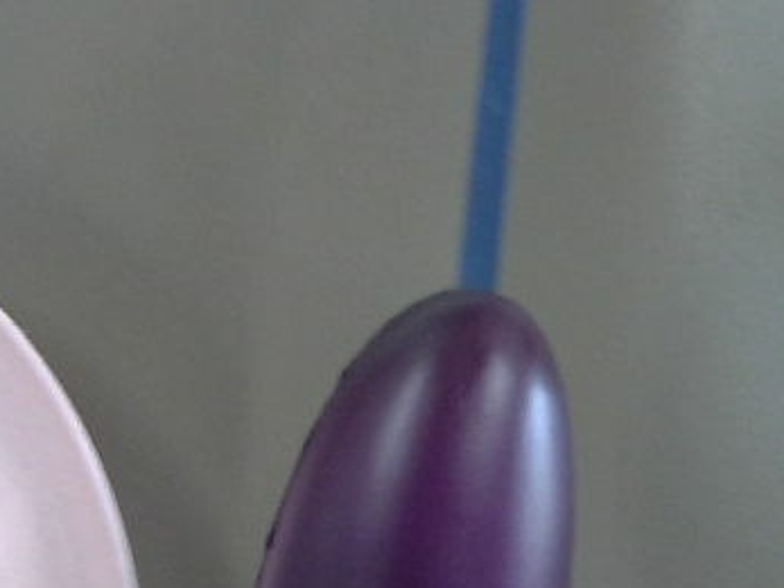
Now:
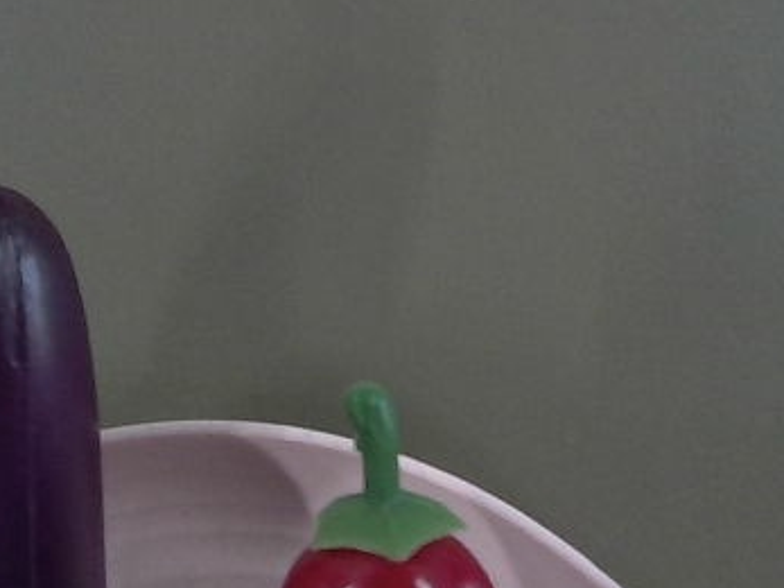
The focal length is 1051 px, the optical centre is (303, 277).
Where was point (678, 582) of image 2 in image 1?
[54, 322]
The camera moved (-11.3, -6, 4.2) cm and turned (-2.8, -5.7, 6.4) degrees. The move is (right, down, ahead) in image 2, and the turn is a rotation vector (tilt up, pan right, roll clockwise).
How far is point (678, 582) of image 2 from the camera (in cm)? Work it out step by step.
Same point in image 1: (54, 322)
Lens distortion: small
With the camera's turn undone = (54, 322) rotated by (2.8, 5.7, -6.4) degrees = (166, 291)
Shift in x = 166 − 678 = -512 px
Pixels from centre = 166 − 303 = -137 px
Depth = (focal length × move right − pixels from centre × move ahead) ÷ shift = (1051 × (-11.3) − (-137) × 4.2) ÷ (-512) = (-11876.3 − (-575.4)) ÷ (-512) = -11300.9 ÷ (-512) = 22.1 cm
